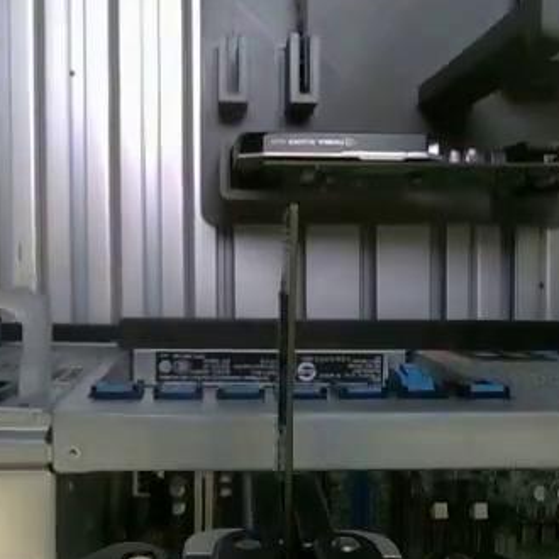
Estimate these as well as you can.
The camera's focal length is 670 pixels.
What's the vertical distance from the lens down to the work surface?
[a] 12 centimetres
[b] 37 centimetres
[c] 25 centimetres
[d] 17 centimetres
[b] 37 centimetres
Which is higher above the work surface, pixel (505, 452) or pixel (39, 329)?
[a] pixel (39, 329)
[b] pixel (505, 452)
[b] pixel (505, 452)
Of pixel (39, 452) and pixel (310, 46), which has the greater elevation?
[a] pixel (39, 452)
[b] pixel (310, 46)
[a] pixel (39, 452)
